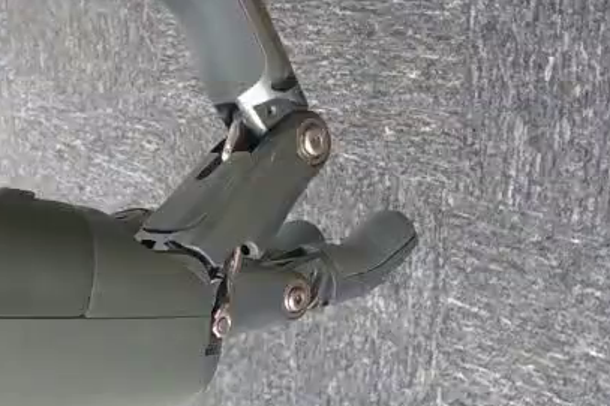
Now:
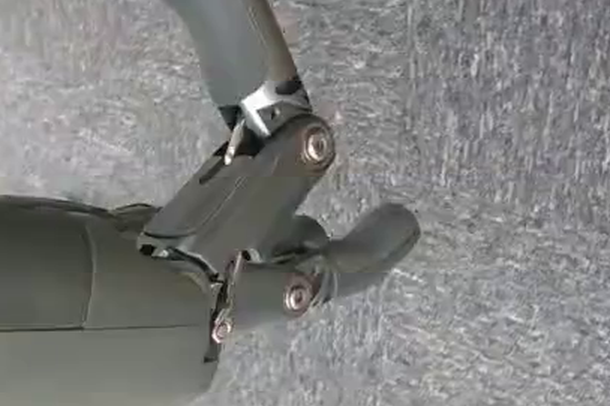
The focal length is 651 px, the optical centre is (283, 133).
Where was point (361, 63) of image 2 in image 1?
[416, 72]
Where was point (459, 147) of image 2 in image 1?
[529, 161]
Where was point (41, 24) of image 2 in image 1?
[57, 46]
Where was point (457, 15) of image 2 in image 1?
[529, 15]
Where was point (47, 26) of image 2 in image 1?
[63, 47]
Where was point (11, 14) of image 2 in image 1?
[25, 36]
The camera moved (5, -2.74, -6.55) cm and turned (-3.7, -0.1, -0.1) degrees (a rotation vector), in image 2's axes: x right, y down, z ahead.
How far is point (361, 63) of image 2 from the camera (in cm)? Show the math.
Same point in image 1: (416, 72)
Lens distortion: small
With the camera's turn undone = (416, 72) rotated by (3.7, 0.1, 0.1) degrees = (418, 29)
Parallax in x = 418 - 361 = 57 px
Pixels from centre = 418 - 283 = 135 px
Depth = (focal length * move right - pixels from centre * move ahead) / parallax = (651 * 5 - 135 * (-6.55)) / 57 = (3255 - (-884.25)) / 57 = 4139.25 / 57 = 72.6 cm
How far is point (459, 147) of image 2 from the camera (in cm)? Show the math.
Same point in image 1: (529, 161)
Lens distortion: small
With the camera's turn undone = (529, 161) rotated by (3.7, 0.1, 0.1) degrees = (530, 119)
Parallax in x = 530 - 459 = 71 px
Pixels from centre = 530 - 283 = 247 px
Depth = (focal length * move right - pixels from centre * move ahead) / parallax = (651 * 5 - 247 * (-6.55)) / 71 = (3255 - (-1617.85)) / 71 = 4872.85 / 71 = 68.6 cm
